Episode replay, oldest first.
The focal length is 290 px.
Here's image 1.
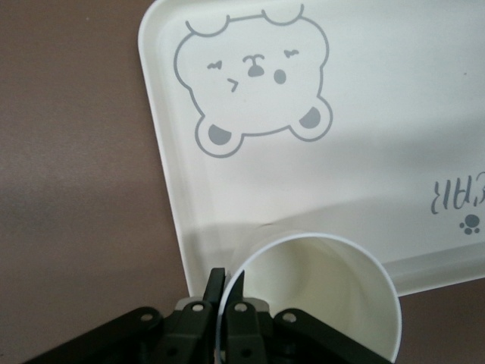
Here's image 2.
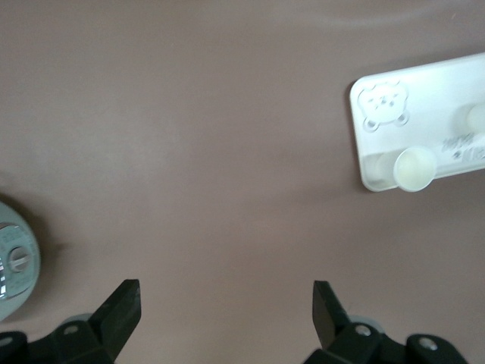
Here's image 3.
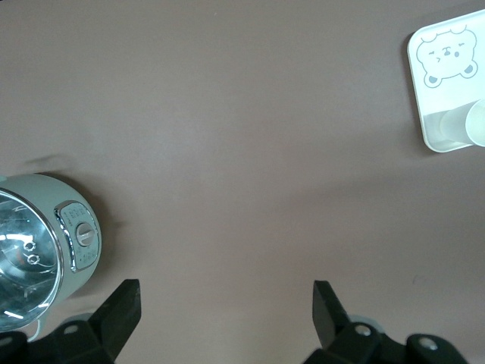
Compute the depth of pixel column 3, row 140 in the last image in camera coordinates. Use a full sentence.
Pixel column 3, row 140 in the last image has a depth from the camera of 0.565 m.

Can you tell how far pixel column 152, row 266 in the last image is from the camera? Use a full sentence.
The camera's distance to pixel column 152, row 266 in the last image comes out to 0.592 m.

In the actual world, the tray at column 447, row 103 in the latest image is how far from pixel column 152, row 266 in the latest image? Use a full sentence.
The straight-line distance between the tray at column 447, row 103 in the latest image and pixel column 152, row 266 in the latest image is 0.638 m.

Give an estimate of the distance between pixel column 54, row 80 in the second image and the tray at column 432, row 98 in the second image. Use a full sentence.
Going straight from pixel column 54, row 80 in the second image to the tray at column 432, row 98 in the second image covers 0.716 m.

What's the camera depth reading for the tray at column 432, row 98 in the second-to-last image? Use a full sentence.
The camera sees the tray at column 432, row 98 in the second-to-last image at a depth of 0.576 m.

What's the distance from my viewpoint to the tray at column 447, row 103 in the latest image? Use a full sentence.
Along the camera's viewing axis, the tray at column 447, row 103 in the latest image is 0.525 m out.

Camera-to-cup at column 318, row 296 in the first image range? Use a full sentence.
The depth of the cup at column 318, row 296 in the first image is 0.191 m.

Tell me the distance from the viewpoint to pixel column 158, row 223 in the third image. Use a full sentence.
Measured from the camera, pixel column 158, row 223 in the third image is 0.578 m away.

